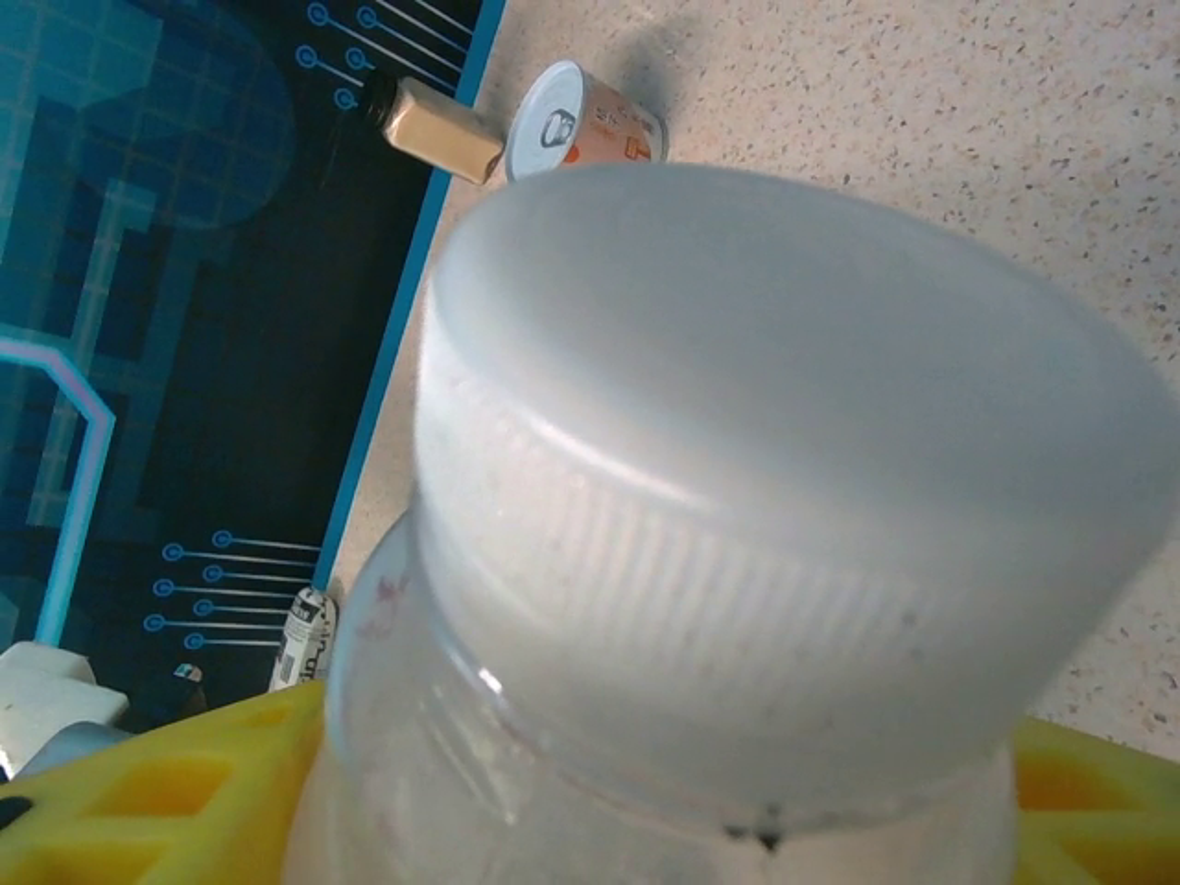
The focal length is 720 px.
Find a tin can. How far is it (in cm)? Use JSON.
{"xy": [576, 120], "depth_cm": 37.6}
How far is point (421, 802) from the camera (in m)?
0.061
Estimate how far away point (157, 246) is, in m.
0.595
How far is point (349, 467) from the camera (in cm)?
72.2
